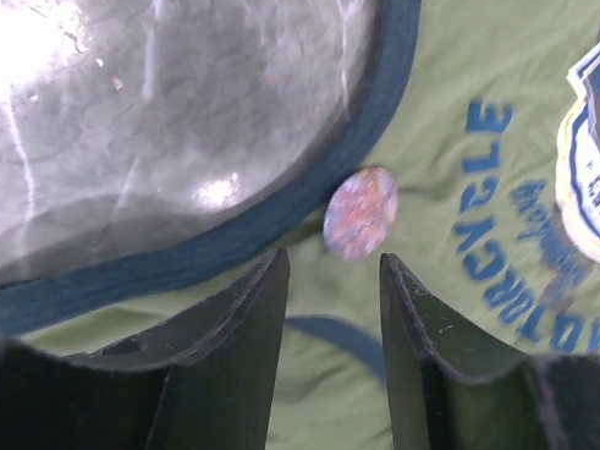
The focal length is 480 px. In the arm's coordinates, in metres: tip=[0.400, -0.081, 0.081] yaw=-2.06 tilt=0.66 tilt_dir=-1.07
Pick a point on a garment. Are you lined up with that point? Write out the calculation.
Garment: pixel (561, 146)
Where the gripper would land, going straight down: (277, 197)
Gap right in the image ≈ 0.159 m
Gap up in the image ≈ 0.011 m
Image right, in the arm's axes = (cos(yaw), sin(yaw)) = (cos(-2.06), sin(-2.06)) = (-0.470, -0.883)
Image up, in the arm's axes = (-sin(yaw), cos(yaw)) = (0.883, -0.470)
Move = gap right × image right + gap up × image up = 0.159 × (-0.470, -0.883) + 0.011 × (0.883, -0.470) = (-0.065, -0.146) m
New position = tip + move = (0.400, -0.081) + (-0.065, -0.146) = (0.335, -0.227) m
Distance to move = √((-0.065)² + (-0.146)²) = 0.160 m
Lined up (within 0.02 m)? 0.160 ≥ 0.02, so no
